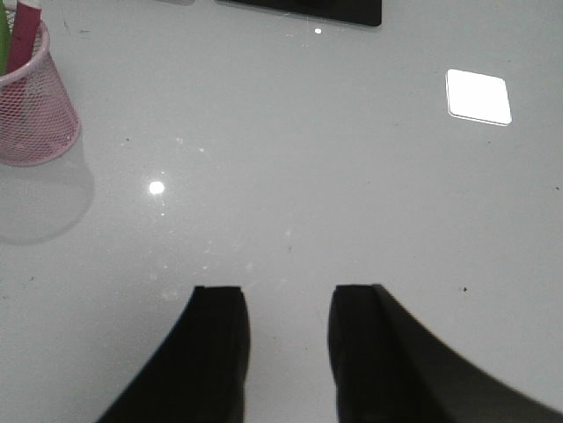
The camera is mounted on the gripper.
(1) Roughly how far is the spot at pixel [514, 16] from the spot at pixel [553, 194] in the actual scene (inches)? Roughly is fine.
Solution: 11
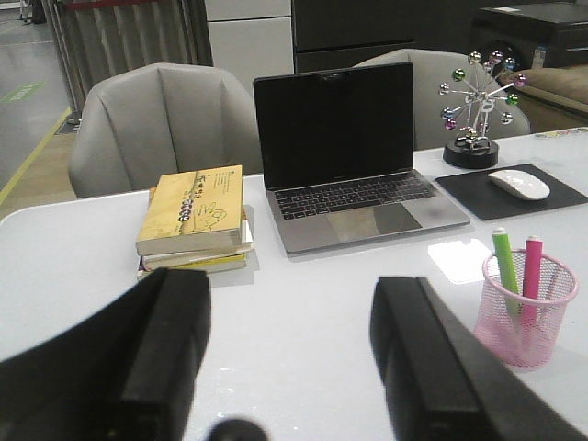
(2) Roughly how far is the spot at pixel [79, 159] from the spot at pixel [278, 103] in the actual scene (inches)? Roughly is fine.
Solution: 20
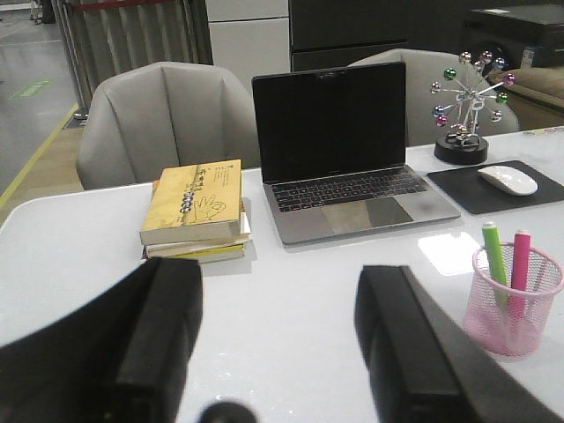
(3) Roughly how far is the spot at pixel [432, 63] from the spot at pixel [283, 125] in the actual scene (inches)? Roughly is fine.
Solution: 22
